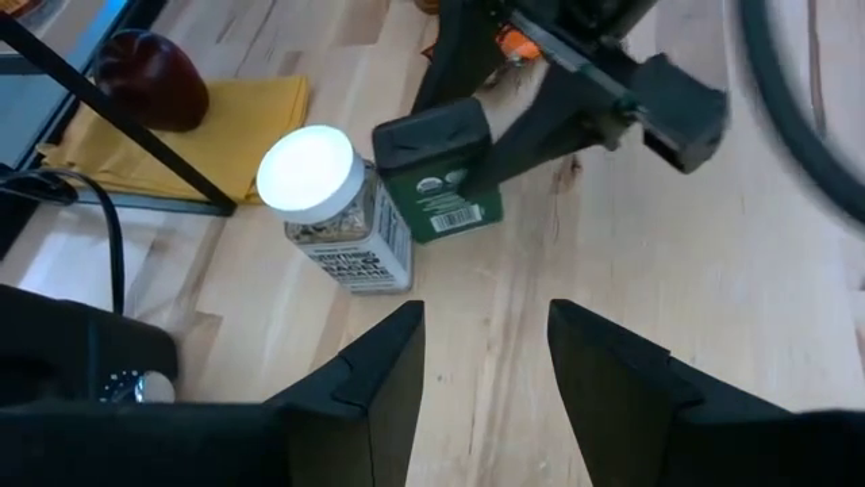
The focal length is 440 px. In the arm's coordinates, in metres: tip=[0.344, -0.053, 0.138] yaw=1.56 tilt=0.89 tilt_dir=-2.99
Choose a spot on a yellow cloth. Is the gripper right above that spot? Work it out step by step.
Yellow cloth: at (257, 112)
Where the gripper would land: (507, 415)
Gap right in the picture ~ -0.185 m
Gap up in the picture ~ 0.238 m
Picture right, in the arm's axes = (cos(yaw), sin(yaw)) = (cos(1.56), sin(1.56)) = (0.011, 1.000)
Picture up, in the arm's axes = (-sin(yaw), cos(yaw)) = (-1.000, 0.011)
Move = gap right * picture right + gap up * picture up = -0.185 * (0.011, 1.000) + 0.238 * (-1.000, 0.011) = (-0.240, -0.182) m
New position = tip + move = (0.344, -0.053) + (-0.240, -0.182) = (0.104, -0.235) m
Distance to move = sqrt((-0.240)**2 + (-0.182)**2) = 0.301 m
Lined up (within 0.02 m)? 0.301 >= 0.02, so no
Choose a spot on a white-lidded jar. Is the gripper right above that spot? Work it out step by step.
White-lidded jar: at (322, 190)
Where the gripper would land: (507, 415)
Gap right in the picture ~ -0.064 m
Gap up in the picture ~ 0.072 m
Picture right, in the arm's axes = (cos(yaw), sin(yaw)) = (cos(1.56), sin(1.56)) = (0.011, 1.000)
Picture up, in the arm's axes = (-sin(yaw), cos(yaw)) = (-1.000, 0.011)
Move = gap right * picture right + gap up * picture up = -0.064 * (0.011, 1.000) + 0.072 * (-1.000, 0.011) = (-0.073, -0.063) m
New position = tip + move = (0.344, -0.053) + (-0.073, -0.063) = (0.271, -0.116) m
Distance to move = sqrt((-0.073)**2 + (-0.063)**2) = 0.096 m
Lined up (within 0.02 m)? 0.096 >= 0.02, so no
